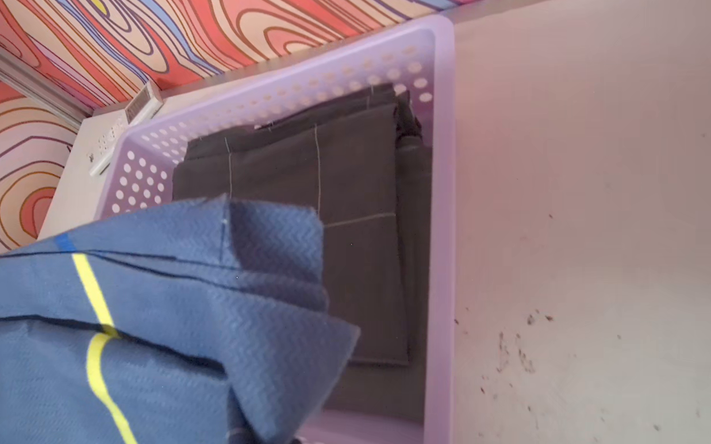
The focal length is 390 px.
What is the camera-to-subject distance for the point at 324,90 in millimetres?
310

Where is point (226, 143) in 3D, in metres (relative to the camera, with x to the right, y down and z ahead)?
(-0.125, -0.070, 0.357)

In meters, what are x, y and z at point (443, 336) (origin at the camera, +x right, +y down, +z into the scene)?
(0.039, 0.050, 0.190)

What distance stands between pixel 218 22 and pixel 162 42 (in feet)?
0.33

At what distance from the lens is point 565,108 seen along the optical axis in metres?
0.31

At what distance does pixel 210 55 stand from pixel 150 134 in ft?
0.52

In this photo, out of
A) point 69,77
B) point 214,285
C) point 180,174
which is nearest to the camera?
point 214,285

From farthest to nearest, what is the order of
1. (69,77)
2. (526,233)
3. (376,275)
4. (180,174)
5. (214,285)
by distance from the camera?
1. (69,77)
2. (180,174)
3. (526,233)
4. (376,275)
5. (214,285)

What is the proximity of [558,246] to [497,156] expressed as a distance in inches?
2.91

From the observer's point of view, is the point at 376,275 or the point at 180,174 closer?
the point at 376,275

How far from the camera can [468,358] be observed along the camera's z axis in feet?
0.86

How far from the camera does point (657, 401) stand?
22.7 cm

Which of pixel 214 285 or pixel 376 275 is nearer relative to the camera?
pixel 214 285

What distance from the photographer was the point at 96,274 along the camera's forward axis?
116mm

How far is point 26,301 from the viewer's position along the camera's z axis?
133 millimetres

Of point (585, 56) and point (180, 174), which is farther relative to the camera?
point (180, 174)

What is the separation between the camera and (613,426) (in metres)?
0.23

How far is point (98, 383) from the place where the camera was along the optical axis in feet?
0.40

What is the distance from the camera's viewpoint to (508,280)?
27.4 centimetres

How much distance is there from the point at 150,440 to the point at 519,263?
23.7cm

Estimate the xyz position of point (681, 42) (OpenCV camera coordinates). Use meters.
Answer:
(0.198, -0.104, 0.296)

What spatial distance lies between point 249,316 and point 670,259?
0.828 feet

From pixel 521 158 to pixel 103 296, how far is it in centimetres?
27.9
